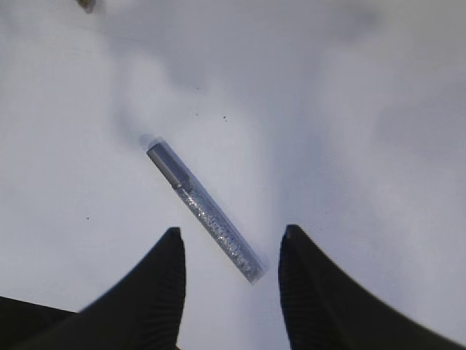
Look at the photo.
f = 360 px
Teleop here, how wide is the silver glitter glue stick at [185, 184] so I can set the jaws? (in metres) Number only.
0.017

